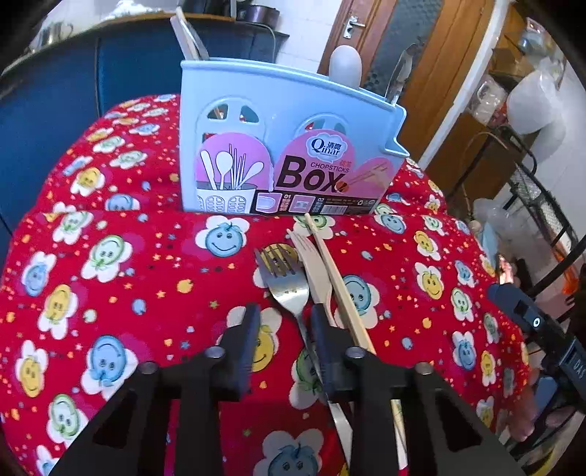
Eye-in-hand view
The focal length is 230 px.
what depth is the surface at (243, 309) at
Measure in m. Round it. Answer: 0.12 metres
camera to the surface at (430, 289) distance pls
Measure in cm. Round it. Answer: 17 centimetres
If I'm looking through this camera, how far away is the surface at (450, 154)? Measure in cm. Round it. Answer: 97 centimetres
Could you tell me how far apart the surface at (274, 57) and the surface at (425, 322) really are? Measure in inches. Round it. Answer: 63 inches
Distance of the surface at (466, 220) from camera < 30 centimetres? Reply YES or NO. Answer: NO
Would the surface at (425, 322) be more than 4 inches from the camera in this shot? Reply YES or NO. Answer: YES
